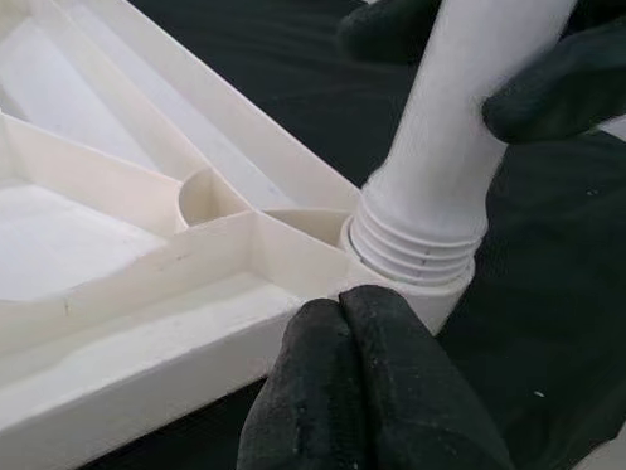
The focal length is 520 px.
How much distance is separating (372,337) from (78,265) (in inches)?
5.98

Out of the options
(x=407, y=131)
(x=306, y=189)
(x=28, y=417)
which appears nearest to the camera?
(x=28, y=417)

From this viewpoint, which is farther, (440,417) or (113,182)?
(113,182)

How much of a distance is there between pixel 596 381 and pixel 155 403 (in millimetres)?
192

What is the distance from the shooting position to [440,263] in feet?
0.548

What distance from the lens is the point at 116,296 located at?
167 mm

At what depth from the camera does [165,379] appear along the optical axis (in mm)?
142

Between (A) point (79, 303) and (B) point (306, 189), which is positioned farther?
(B) point (306, 189)

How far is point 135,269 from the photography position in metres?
0.166

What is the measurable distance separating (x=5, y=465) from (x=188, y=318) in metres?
0.071

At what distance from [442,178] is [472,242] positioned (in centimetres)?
3.0

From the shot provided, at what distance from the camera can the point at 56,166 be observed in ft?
0.693

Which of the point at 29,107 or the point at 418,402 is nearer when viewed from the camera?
the point at 418,402

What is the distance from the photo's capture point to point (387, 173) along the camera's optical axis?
0.167 metres

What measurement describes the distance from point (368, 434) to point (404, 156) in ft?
0.359

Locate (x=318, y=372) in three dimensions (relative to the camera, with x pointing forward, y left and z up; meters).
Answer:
(0.067, -0.001, -0.018)

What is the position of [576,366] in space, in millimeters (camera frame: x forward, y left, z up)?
(231, -119, -60)

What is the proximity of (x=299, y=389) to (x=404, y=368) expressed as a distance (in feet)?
0.047

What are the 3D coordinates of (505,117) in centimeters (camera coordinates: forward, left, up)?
(13.6, -5.0, 3.1)

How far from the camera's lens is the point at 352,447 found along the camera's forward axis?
0.059 m

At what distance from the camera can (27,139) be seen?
0.208m

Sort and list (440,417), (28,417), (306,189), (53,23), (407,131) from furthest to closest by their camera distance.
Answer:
(53,23) > (306,189) > (407,131) > (28,417) > (440,417)

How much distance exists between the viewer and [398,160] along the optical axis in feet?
0.529
